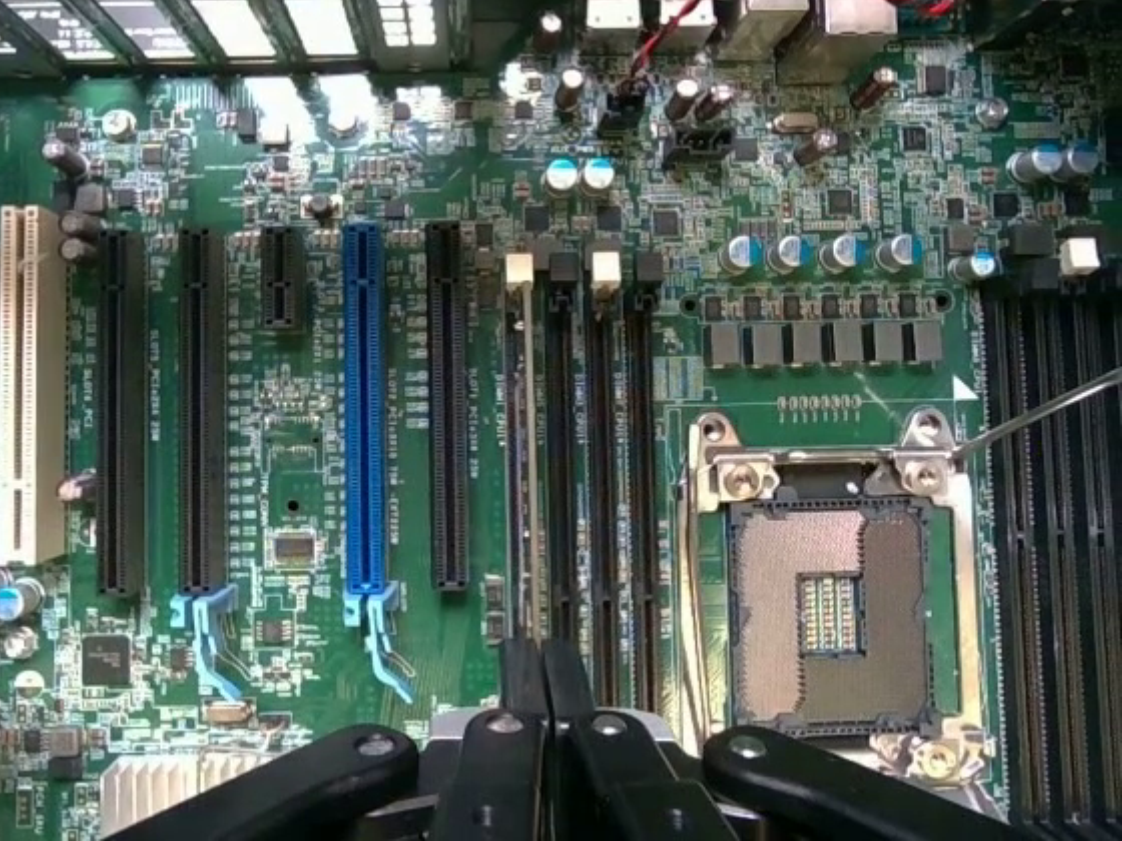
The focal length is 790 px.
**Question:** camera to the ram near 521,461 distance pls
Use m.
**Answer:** 0.201 m

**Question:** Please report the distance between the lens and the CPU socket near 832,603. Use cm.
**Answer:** 19.9 cm

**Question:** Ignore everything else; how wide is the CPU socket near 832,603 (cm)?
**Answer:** 5.0 cm

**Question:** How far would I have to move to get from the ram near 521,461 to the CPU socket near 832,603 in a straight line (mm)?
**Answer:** 87 mm

